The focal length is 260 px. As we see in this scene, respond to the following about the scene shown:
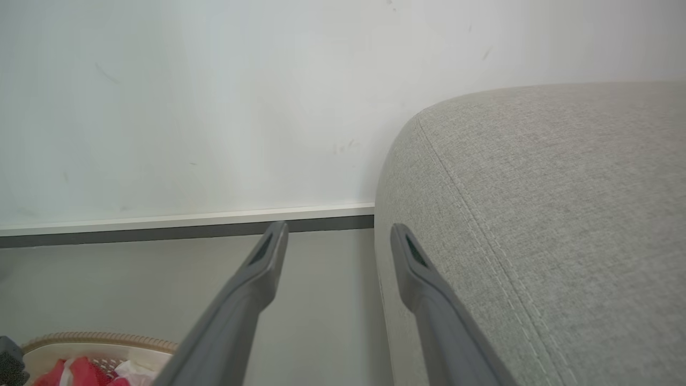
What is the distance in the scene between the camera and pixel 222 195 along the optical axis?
552 millimetres

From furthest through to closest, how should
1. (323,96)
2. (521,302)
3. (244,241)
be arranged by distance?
(244,241) > (323,96) > (521,302)

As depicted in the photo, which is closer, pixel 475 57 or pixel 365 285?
pixel 475 57

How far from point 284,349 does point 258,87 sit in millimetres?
425

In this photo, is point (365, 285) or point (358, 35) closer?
point (358, 35)

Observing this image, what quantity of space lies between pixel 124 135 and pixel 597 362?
0.640 meters

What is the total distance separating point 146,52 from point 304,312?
48.3 cm

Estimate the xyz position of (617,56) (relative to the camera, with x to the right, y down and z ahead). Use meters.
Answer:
(0.443, -0.251, 0.382)

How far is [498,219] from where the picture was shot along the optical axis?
15.3 cm

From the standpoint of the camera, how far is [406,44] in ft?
1.240

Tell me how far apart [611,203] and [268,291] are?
176mm

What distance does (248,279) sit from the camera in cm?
7.9

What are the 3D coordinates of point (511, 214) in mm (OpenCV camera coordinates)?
(100, 0, 150)

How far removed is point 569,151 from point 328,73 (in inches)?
13.40

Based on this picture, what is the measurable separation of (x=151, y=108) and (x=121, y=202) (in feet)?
0.838

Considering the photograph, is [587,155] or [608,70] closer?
[587,155]

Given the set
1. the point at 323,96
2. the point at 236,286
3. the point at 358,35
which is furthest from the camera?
the point at 323,96

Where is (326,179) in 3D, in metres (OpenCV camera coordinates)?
(-0.031, -0.069, 0.533)

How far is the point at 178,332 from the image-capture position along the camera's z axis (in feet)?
1.460

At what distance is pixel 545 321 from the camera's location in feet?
0.360

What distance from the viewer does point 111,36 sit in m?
0.358

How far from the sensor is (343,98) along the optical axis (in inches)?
16.81

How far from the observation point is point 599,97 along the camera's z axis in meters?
0.219
